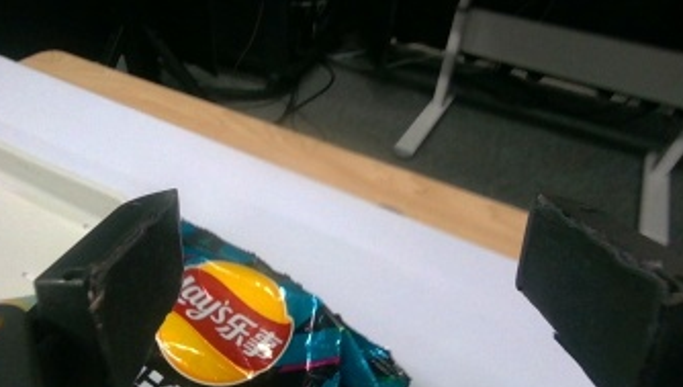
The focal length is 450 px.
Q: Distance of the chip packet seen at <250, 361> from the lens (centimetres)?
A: The camera is 18.4 cm from the chip packet seen at <250, 361>.
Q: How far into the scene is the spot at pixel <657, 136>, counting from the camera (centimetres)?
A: About 177.3 cm.
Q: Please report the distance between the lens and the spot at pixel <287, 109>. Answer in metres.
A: I'd say 1.681 m.
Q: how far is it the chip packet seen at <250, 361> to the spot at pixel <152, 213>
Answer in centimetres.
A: It comes to 12.3 cm.
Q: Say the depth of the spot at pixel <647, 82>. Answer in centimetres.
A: Close to 144.4 cm.
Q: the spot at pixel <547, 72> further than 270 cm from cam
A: No.
